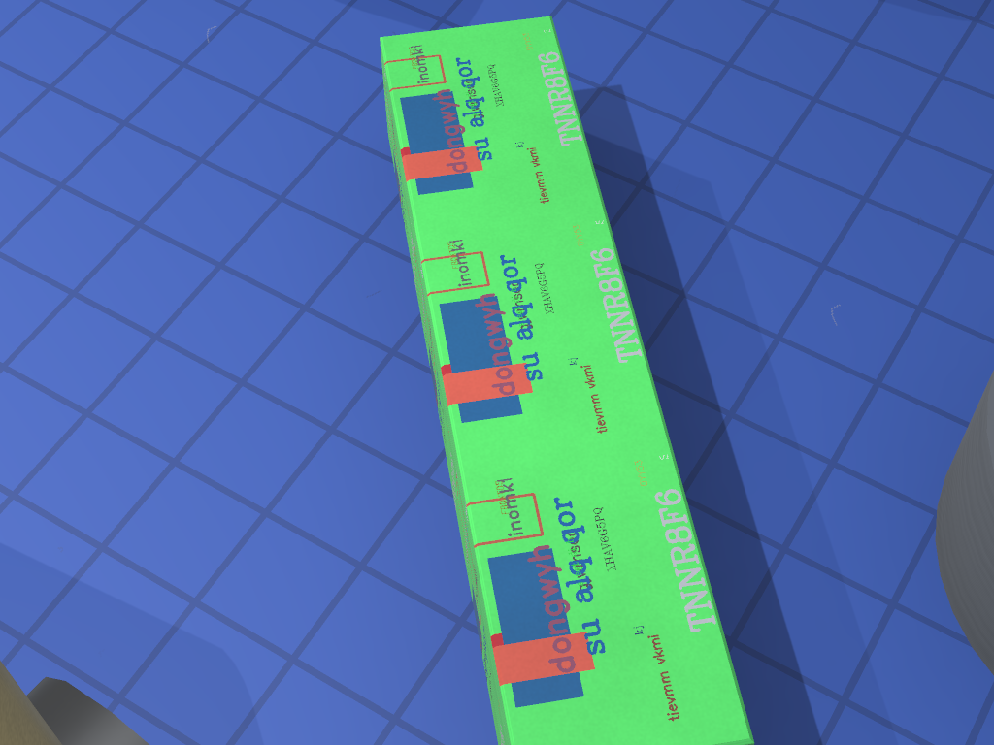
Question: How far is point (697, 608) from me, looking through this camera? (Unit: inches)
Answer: 12.4 inches

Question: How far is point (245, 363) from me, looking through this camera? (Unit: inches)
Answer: 15.7 inches

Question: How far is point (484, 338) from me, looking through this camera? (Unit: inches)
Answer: 13.9 inches

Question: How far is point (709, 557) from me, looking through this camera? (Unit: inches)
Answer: 14.4 inches

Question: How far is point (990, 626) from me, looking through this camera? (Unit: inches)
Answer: 13.4 inches

